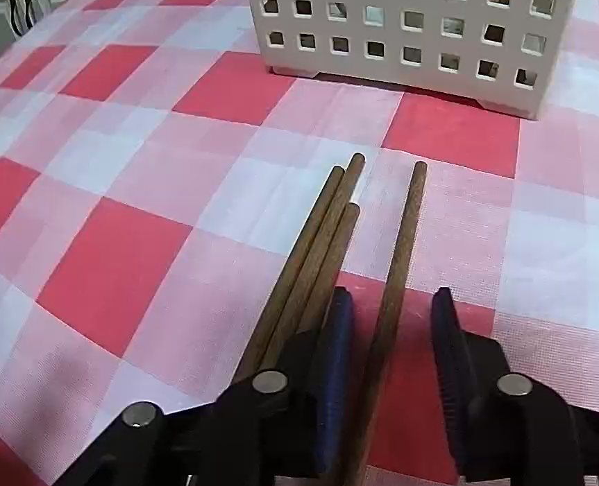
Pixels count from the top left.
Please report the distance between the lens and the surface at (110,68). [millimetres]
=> That's 251 mm.
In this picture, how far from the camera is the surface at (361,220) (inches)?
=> 6.0 in, roughly.
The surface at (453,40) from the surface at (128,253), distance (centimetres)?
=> That's roughly 15.7 cm.
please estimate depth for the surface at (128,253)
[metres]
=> The surface at (128,253) sits about 0.162 m away.
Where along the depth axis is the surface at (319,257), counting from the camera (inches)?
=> Maybe 5.7 in.
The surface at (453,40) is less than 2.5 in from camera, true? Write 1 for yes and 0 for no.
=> 0
